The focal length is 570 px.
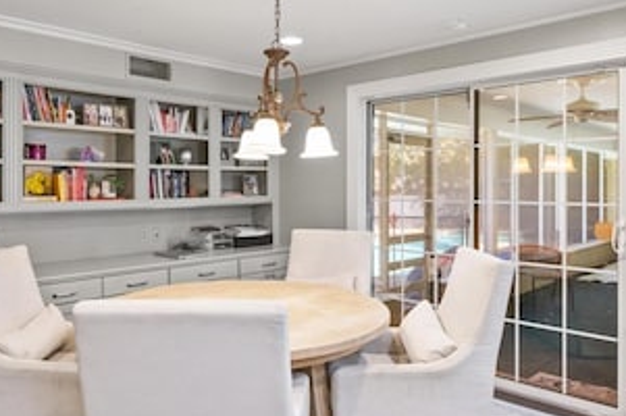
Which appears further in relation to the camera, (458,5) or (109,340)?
(458,5)

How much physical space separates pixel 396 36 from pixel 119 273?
2.33m

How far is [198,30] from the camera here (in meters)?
3.49

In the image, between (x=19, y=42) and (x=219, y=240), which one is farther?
(x=219, y=240)

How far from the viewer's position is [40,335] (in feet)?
7.92

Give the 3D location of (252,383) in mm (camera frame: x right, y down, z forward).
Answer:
(-162, 453, 1499)

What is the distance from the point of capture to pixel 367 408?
224cm

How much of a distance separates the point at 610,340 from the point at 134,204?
3.05 meters

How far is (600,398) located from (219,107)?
321 centimetres

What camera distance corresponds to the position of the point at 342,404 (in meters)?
2.26

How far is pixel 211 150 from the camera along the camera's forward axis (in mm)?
4456

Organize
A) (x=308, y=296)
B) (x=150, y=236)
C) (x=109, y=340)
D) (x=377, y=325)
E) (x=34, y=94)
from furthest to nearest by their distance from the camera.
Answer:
(x=150, y=236) → (x=34, y=94) → (x=308, y=296) → (x=377, y=325) → (x=109, y=340)

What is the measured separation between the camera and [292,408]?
64.4 inches

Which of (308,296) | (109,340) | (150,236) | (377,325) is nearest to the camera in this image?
(109,340)

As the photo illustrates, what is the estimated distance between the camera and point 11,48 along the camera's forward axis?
3.20 m

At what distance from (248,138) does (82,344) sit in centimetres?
116

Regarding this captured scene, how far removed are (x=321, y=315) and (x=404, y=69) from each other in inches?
87.9

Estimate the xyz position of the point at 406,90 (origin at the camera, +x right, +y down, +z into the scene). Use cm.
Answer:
(64, -83, 407)

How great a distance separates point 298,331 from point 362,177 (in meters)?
2.33

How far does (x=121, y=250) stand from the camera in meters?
4.14

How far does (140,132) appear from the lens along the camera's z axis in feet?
12.9

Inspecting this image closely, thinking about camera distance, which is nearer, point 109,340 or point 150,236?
point 109,340

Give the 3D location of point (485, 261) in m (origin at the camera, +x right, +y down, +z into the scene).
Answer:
(0.70, 0.21, 2.42)
